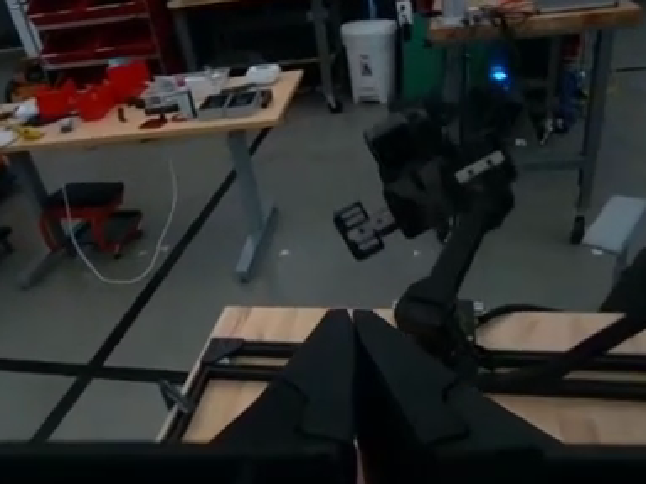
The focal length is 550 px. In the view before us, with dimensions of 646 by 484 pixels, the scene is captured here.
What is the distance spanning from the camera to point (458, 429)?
0.06 m

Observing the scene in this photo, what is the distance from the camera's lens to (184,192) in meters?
3.64

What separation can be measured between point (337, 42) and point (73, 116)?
2807mm

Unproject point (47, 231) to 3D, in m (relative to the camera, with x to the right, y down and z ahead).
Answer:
(-1.547, -0.062, 3.012)

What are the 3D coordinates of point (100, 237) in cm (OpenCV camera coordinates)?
(-124.4, -2.3, 300.2)

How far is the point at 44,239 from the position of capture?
10.081 ft

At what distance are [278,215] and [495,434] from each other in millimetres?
3192

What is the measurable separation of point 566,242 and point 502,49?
4.468 ft

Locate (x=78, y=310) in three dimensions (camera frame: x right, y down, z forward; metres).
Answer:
(-1.204, 0.335, 2.637)

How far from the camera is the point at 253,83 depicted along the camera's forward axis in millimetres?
2610

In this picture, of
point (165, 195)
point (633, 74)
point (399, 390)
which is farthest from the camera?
point (633, 74)

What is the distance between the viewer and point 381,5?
4.65 meters

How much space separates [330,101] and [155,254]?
236.9 cm

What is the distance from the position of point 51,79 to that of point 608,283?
473.9 centimetres

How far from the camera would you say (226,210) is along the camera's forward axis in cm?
334.7

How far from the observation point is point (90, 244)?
312.5 centimetres

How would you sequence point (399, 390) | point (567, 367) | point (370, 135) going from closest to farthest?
point (399, 390)
point (370, 135)
point (567, 367)

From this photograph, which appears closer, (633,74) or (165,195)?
(165,195)

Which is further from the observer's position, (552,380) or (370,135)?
(552,380)

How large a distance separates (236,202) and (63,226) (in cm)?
101.9

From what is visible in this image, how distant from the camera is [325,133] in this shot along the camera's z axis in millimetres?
4278

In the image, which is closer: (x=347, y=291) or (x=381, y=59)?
(x=347, y=291)

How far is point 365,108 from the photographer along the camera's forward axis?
468.3 centimetres
